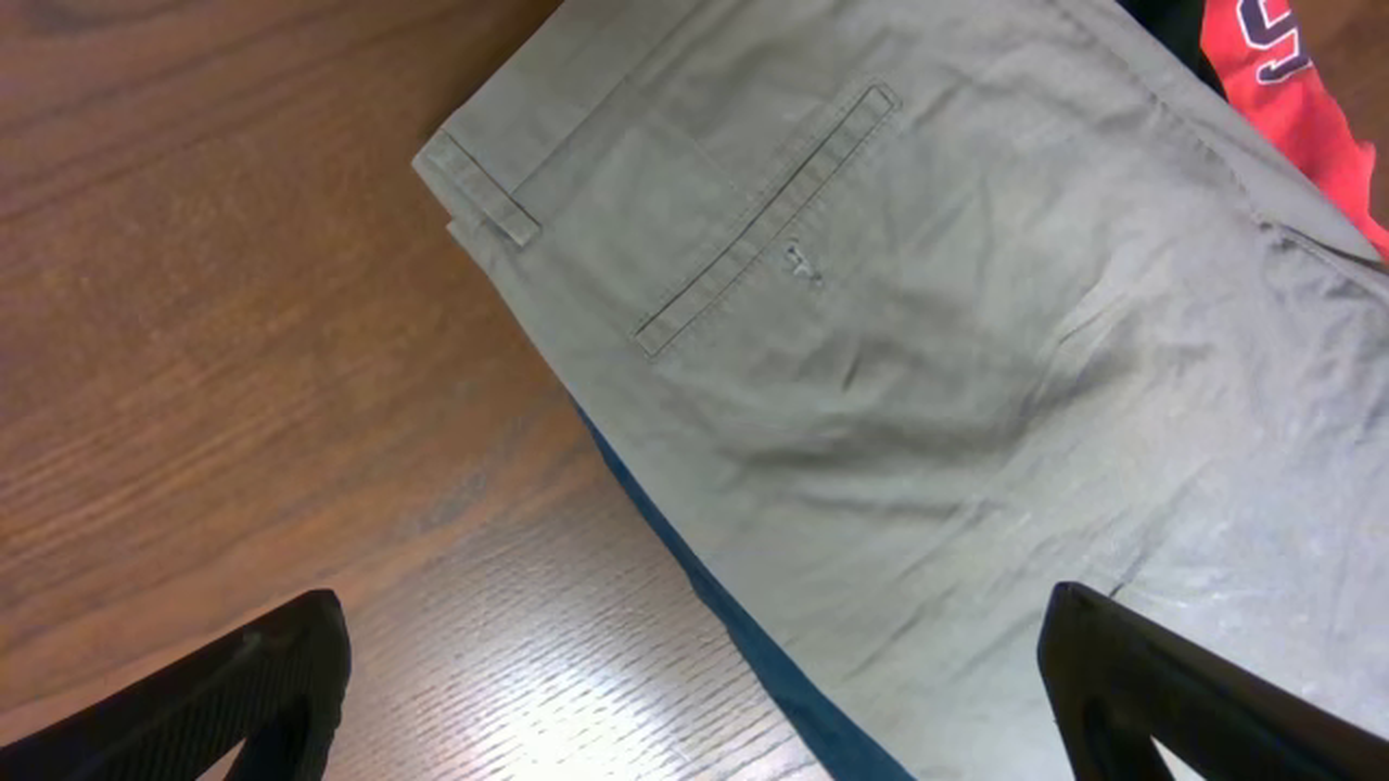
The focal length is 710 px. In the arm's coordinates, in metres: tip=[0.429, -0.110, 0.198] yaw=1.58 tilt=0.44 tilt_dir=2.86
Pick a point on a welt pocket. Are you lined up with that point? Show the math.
Welt pocket: pixel (773, 218)
Going straight down, the gripper lands at: (628, 472)
Offset right in the image ≈ 0.055 m
Offset up in the image ≈ 0.098 m
Image right, in the arm's axes = (cos(yaw), sin(yaw)) = (cos(1.58), sin(1.58)) = (-0.009, 1.000)
Image up, in the arm's axes = (-sin(yaw), cos(yaw)) = (-1.000, -0.009)
Move = offset right × image right + offset up × image up = 0.055 × (-0.009, 1.000) + 0.098 × (-1.000, -0.009) = (-0.098, 0.054) m
New position = tip + move = (0.429, -0.110) + (-0.098, 0.054) = (0.331, -0.056) m
Distance to move = √((-0.098)² + 0.054²) = 0.112 m
Lined up (within 0.02 m)? 0.112 ≥ 0.02, so no
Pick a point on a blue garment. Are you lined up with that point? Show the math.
Blue garment: pixel (817, 714)
Going straight down, the gripper lands at: (628, 472)
Offset right in the image ≈ 0.083 m
Offset up in the image ≈ -0.110 m
Image right, in the arm's axes = (cos(yaw), sin(yaw)) = (cos(1.58), sin(1.58)) = (-0.009, 1.000)
Image up, in the arm's axes = (-sin(yaw), cos(yaw)) = (-1.000, -0.009)
Move = offset right × image right + offset up × image up = 0.083 × (-0.009, 1.000) + (-0.110) × (-1.000, -0.009) = (0.109, 0.084) m
New position = tip + move = (0.429, -0.110) + (0.109, 0.084) = (0.538, -0.026) m
Distance to move = √(0.109² + 0.084²) = 0.138 m
Lined up (within 0.02 m)? 0.138 ≥ 0.02, so no
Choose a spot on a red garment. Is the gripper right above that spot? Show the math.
Red garment: pixel (1292, 87)
Going straight down, the gripper lands at: (628, 472)
Offset right in the image ≈ 0.303 m
Offset up in the image ≈ 0.172 m
Image right, in the arm's axes = (cos(yaw), sin(yaw)) = (cos(1.58), sin(1.58)) = (-0.009, 1.000)
Image up, in the arm's axes = (-sin(yaw), cos(yaw)) = (-1.000, -0.009)
Move = offset right × image right + offset up × image up = 0.303 × (-0.009, 1.000) + 0.172 × (-1.000, -0.009) = (-0.175, 0.301) m
New position = tip + move = (0.429, -0.110) + (-0.175, 0.301) = (0.254, 0.191) m
Distance to move = √((-0.175)² + 0.301²) = 0.348 m
Lined up (within 0.02 m)? 0.348 ≥ 0.02, so no
